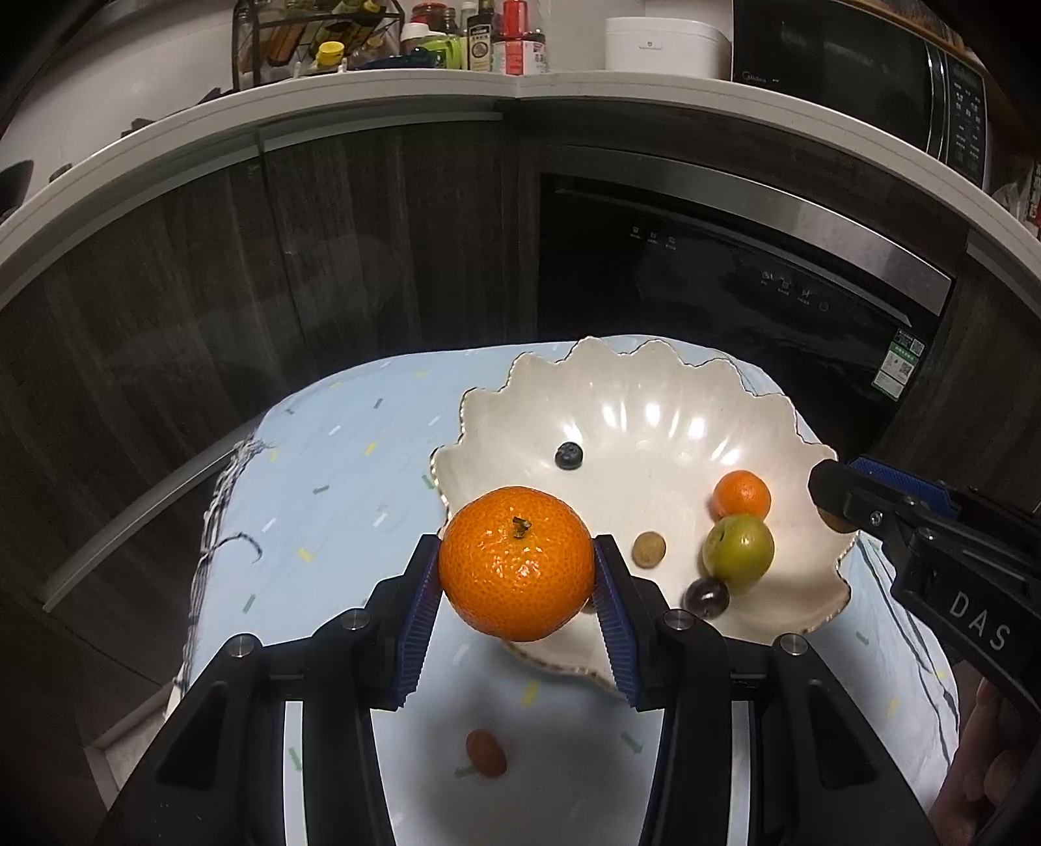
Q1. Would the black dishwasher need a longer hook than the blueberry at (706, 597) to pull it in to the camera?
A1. Yes

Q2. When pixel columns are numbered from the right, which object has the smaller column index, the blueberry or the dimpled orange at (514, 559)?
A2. The blueberry

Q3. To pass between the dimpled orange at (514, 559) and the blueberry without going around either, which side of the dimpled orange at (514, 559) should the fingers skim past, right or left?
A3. Right

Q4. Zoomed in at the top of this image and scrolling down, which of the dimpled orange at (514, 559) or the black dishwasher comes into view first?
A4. The black dishwasher

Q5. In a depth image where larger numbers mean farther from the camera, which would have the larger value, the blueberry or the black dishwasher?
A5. The black dishwasher

